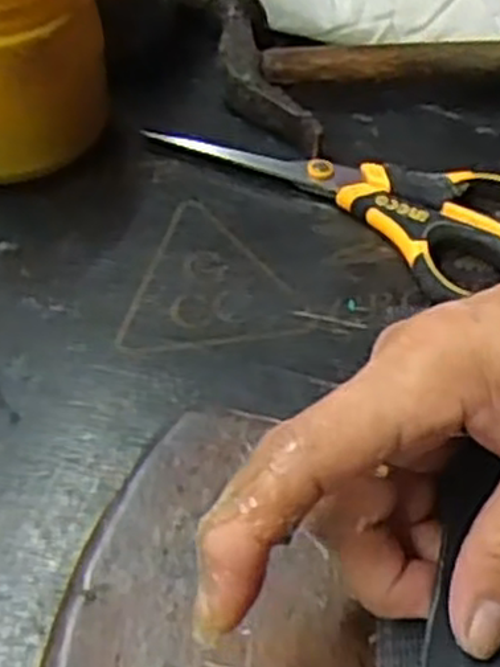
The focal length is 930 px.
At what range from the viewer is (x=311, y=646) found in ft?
0.832

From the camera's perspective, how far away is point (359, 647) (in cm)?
25.4

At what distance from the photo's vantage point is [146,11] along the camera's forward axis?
18.18 inches

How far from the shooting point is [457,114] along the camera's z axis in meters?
0.467

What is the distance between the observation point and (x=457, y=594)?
231 mm

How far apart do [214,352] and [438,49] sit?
0.206 meters

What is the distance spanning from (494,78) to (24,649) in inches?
13.46

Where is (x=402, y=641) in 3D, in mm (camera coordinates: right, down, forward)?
(42, 86, 249)

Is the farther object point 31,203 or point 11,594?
point 31,203

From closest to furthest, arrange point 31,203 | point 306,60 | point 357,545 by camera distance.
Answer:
point 357,545 → point 31,203 → point 306,60

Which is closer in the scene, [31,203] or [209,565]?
[209,565]

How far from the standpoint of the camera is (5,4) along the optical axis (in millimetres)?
362

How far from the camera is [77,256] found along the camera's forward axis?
393mm

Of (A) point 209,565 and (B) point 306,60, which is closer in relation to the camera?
(A) point 209,565

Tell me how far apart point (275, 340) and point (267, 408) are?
3.4 centimetres

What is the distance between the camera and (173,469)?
297 millimetres

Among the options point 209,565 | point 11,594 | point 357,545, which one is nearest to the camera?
point 209,565

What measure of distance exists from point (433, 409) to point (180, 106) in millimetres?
293

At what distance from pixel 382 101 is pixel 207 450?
0.784 feet

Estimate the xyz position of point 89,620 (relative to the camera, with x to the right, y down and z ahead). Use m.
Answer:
(-0.045, 0.081, 0.259)

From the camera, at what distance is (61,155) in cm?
41.6

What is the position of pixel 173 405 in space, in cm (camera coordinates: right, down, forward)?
(-2.7, 2.7, 33.9)

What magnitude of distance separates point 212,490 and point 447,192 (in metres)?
0.189
